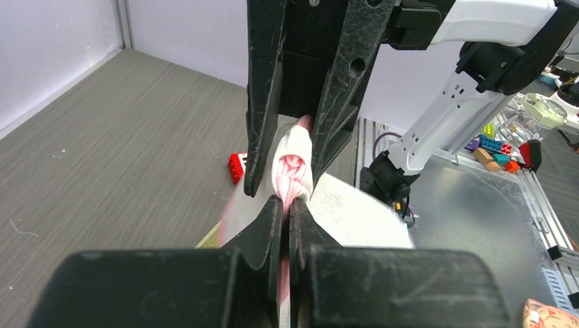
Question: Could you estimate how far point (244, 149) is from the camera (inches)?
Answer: ~27.4 inches.

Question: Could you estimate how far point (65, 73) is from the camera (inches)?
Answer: ~27.2 inches.

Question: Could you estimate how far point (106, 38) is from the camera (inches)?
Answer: ~31.0 inches.

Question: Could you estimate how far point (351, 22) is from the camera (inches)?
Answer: ~5.8 inches.

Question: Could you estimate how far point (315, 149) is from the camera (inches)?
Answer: ~6.2 inches.

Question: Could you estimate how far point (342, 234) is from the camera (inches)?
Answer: ~6.3 inches.

